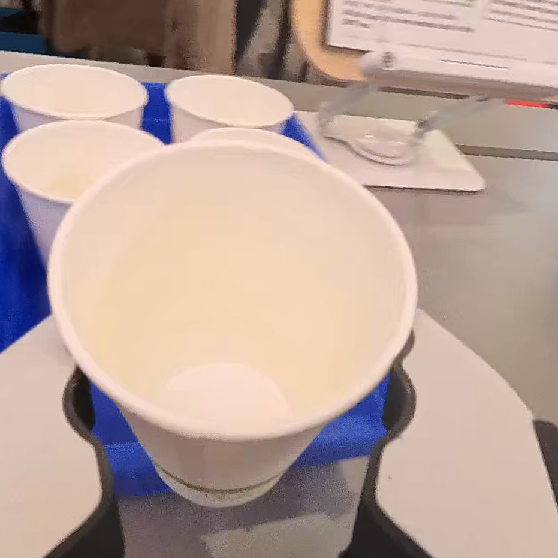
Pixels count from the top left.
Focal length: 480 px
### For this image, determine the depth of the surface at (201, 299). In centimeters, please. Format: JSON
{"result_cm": 15.9}

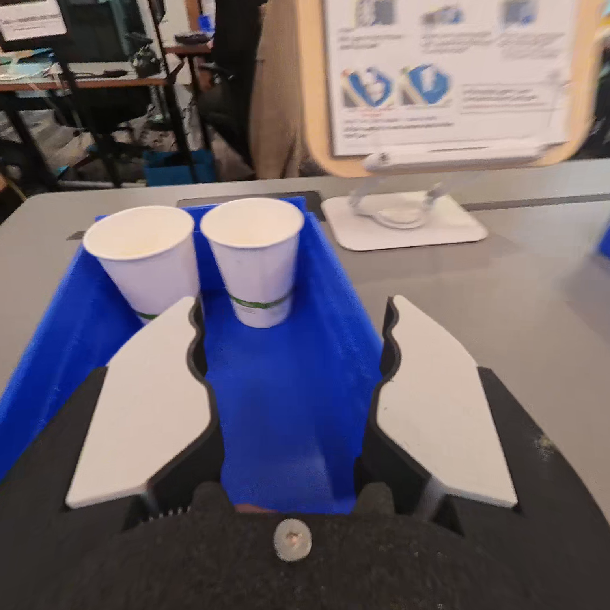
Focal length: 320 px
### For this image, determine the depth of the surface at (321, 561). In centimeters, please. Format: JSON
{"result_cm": 4.5}

